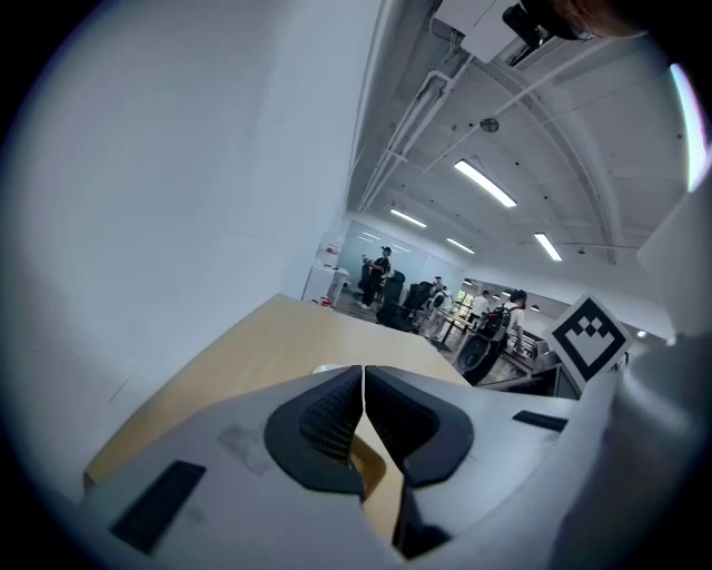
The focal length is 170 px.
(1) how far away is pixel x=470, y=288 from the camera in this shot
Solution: 4.67 m
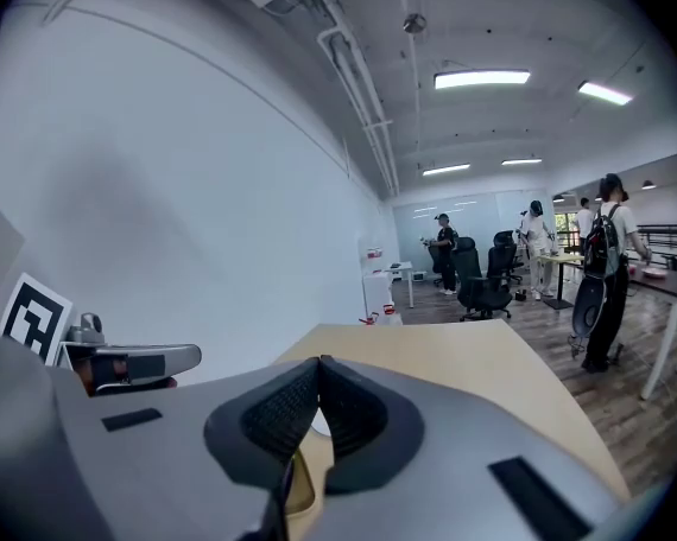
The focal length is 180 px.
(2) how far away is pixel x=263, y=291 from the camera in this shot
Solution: 0.68 m
